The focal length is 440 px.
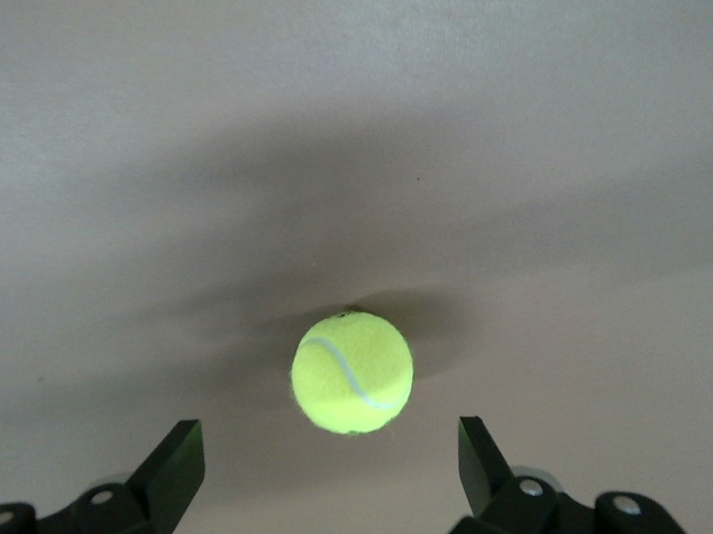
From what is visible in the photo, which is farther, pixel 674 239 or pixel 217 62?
pixel 674 239

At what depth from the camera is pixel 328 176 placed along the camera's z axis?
23.4cm

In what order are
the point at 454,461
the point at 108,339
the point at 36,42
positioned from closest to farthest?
the point at 36,42 < the point at 108,339 < the point at 454,461

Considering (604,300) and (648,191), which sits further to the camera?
(604,300)

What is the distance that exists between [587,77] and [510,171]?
5.6 centimetres

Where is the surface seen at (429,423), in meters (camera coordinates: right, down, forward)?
(0.051, 0.110, 0.302)

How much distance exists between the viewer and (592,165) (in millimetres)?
226

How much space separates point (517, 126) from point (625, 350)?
16.2cm

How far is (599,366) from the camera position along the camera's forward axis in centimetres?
27.8

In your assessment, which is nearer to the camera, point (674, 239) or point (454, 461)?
point (674, 239)

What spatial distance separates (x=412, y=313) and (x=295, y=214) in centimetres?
9.3

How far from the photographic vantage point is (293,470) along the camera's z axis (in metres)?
0.325

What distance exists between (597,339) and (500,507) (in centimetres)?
20.9

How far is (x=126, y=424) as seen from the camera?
0.312 metres

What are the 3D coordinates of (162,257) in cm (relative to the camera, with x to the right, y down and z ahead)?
(-11.5, -0.6, 25.7)

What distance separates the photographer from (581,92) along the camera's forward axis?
0.212 metres

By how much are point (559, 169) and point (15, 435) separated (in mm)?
412

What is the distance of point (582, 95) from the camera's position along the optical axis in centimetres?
21.3

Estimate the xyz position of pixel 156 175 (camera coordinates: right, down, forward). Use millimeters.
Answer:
(-109, -50, 238)

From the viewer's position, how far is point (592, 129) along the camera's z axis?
21.9cm

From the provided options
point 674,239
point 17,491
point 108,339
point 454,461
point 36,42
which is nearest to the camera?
point 36,42

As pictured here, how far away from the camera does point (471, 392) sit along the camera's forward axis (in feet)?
0.950

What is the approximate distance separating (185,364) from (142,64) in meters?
0.181
